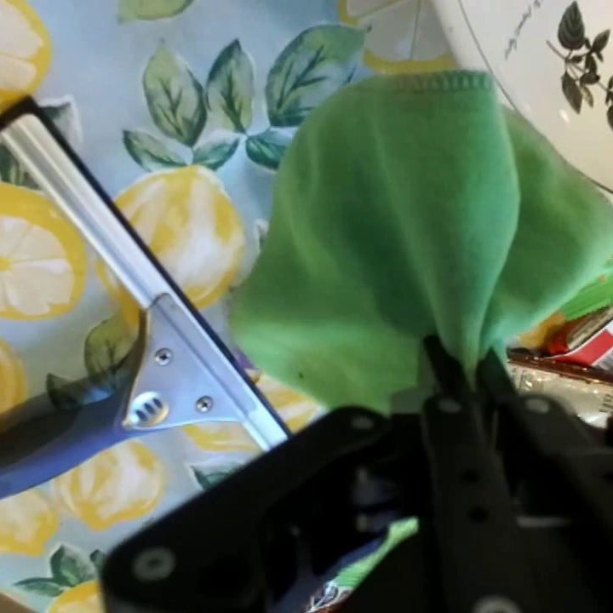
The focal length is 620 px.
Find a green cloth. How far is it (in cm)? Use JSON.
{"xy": [443, 232], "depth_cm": 15.0}
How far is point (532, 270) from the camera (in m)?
0.167
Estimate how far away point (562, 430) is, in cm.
11.9
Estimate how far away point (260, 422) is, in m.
0.358
